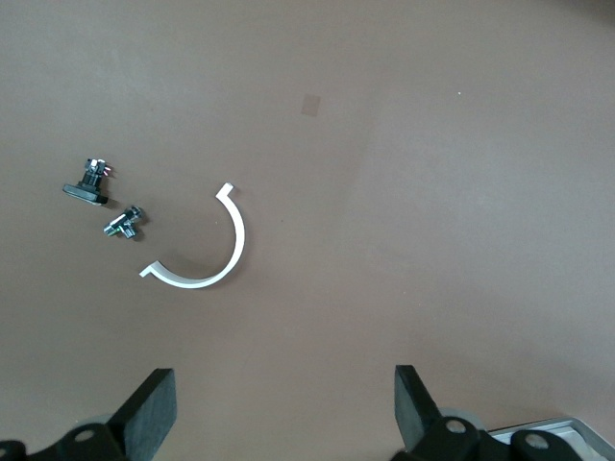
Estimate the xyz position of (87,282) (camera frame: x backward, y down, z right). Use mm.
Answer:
(-582, 76, -351)

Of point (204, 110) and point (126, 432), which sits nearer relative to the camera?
point (126, 432)

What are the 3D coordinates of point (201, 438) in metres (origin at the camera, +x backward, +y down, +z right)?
(-0.614, 0.339, -0.181)

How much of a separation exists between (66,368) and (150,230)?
275 millimetres

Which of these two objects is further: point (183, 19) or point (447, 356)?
point (447, 356)

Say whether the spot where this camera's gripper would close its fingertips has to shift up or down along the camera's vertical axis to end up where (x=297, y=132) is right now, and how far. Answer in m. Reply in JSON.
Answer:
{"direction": "up", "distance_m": 0.212}

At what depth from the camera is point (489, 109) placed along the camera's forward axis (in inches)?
20.89

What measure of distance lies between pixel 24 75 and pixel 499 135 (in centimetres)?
69.8

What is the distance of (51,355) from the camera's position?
601 millimetres

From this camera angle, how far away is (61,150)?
0.555 metres

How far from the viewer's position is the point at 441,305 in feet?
1.877

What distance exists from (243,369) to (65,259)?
1.076 feet

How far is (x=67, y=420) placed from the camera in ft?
2.022

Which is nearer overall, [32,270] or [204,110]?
[204,110]

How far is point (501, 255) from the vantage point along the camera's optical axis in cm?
55.9

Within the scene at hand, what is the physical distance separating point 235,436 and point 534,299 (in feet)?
1.723

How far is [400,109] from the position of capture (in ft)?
1.752

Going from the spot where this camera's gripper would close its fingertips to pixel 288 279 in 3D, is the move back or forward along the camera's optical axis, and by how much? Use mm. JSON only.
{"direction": "forward", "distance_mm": 409}

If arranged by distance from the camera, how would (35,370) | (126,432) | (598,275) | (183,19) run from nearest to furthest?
(126,432)
(183,19)
(598,275)
(35,370)

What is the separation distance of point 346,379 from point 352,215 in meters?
0.263

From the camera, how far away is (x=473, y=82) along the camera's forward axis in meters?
0.526

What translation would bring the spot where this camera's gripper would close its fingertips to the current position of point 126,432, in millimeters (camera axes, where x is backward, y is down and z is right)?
(51, -1, -46)

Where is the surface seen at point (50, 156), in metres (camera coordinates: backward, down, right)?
(-0.557, -0.119, -0.392)

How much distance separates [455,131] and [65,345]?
692 millimetres

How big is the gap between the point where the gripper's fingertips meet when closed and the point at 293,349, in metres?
0.441

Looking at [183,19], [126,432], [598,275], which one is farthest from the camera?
[598,275]

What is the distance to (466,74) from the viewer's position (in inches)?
20.66
